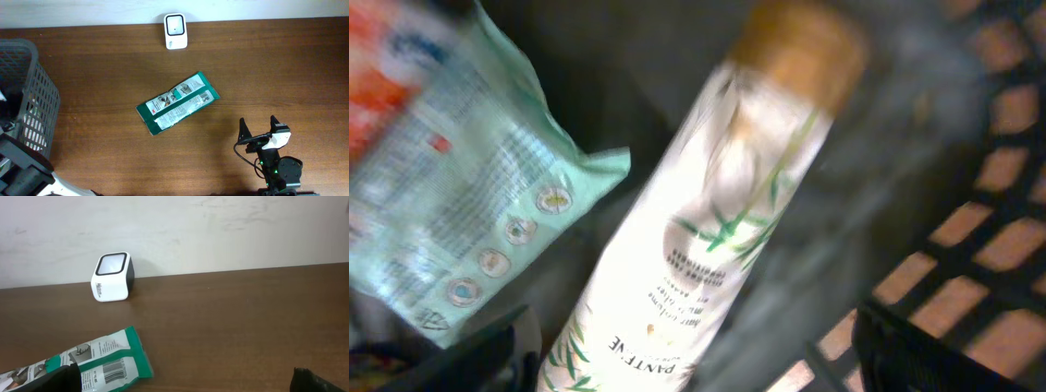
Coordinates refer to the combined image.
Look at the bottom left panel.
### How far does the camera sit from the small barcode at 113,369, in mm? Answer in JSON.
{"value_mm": 312}

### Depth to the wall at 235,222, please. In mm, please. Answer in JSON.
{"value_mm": 544}

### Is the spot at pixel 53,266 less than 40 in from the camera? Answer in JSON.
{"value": true}

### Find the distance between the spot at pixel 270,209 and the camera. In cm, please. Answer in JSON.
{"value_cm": 51.8}

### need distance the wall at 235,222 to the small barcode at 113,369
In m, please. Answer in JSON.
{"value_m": 0.446}

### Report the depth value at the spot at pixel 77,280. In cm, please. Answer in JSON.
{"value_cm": 69.1}

